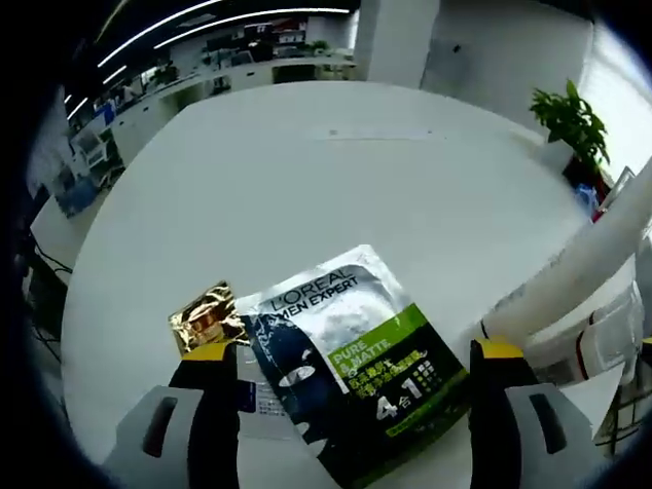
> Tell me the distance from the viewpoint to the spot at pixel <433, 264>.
Roughly 17 centimeters
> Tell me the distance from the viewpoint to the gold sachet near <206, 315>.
Roughly 14 centimeters
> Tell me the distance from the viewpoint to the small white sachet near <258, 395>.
Roughly 11 centimeters
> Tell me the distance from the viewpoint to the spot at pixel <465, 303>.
Roughly 15 centimeters
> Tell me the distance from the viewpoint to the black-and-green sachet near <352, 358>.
Roughly 13 centimeters
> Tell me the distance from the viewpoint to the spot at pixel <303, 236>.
Roughly 19 centimeters
